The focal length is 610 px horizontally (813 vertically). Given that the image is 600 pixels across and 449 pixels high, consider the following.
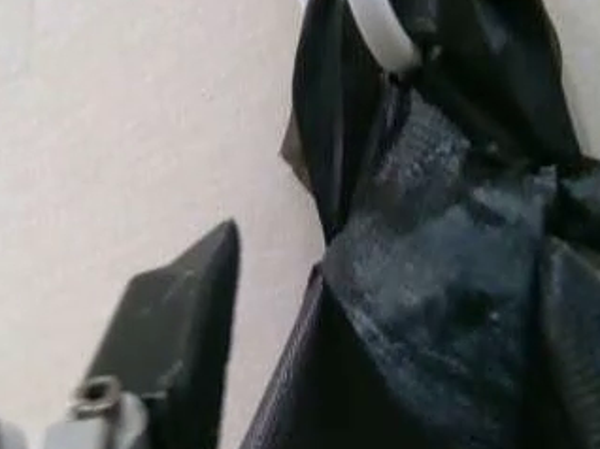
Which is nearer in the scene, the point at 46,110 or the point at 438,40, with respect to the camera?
the point at 438,40

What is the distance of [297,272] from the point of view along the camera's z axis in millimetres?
163

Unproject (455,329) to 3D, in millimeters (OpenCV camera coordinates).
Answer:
(28, 14, 107)

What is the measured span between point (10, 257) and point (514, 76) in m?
0.17

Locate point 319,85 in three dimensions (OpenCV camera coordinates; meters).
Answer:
(0.005, -0.024, 0.139)

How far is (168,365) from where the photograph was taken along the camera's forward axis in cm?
7.5

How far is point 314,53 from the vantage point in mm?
140

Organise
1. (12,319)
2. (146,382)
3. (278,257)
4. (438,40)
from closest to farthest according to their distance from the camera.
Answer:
(146,382)
(438,40)
(278,257)
(12,319)

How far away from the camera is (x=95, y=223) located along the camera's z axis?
18.6 cm

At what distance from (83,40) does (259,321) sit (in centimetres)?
7.8

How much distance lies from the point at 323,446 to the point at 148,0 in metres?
0.10

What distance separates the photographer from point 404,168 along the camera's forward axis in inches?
4.50

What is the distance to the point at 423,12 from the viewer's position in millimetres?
105

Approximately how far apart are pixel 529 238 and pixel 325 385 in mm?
42

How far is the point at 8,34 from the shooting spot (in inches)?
7.35

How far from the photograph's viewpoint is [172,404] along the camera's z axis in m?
0.07

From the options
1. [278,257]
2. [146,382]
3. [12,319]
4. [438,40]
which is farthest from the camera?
[12,319]

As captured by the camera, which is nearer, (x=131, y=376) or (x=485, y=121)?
(x=131, y=376)

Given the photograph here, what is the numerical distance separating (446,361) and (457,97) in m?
0.04

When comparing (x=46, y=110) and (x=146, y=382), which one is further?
(x=46, y=110)

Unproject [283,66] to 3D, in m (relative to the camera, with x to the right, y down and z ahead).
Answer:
(-0.004, -0.030, 0.154)

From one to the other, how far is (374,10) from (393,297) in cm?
3.8

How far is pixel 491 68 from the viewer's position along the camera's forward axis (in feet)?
0.34
